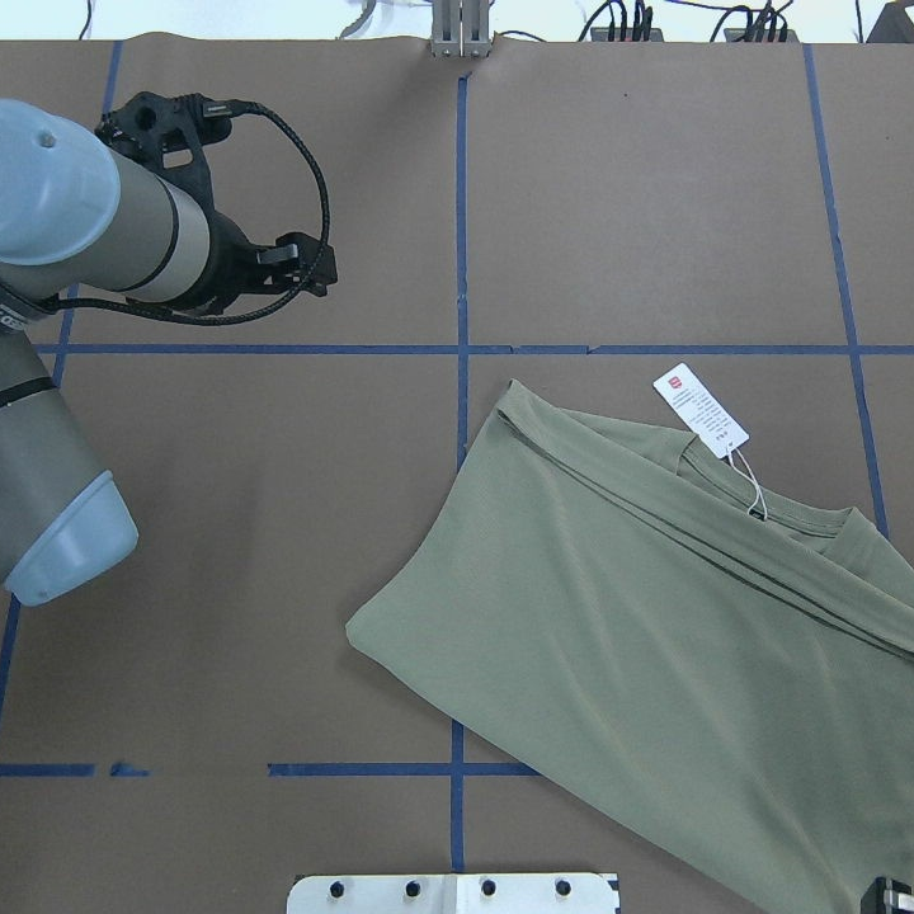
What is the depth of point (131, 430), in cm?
86.3
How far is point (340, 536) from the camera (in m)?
0.828
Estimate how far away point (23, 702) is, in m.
0.769
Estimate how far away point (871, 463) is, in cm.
85.8
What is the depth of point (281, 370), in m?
0.890
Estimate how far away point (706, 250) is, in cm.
94.2
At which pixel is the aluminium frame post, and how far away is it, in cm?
(460, 28), 99.4 cm
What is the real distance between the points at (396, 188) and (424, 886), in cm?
68.9
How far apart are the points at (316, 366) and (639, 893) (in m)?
0.561
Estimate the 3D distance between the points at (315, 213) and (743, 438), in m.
0.506
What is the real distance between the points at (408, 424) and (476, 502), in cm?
10.6
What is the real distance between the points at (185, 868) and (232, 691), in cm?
14.4
